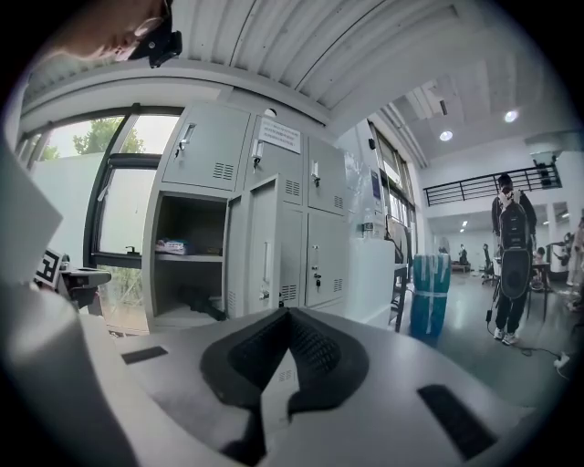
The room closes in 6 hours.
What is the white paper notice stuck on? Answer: The grey lockers, near the top
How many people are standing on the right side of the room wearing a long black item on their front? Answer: Just one
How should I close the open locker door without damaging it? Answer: Push it gently shut by its handle, making sure nothing inside is sticking out.
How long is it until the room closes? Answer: The room closes in 6 hours.
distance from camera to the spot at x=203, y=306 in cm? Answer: Looks like 42.0cm.
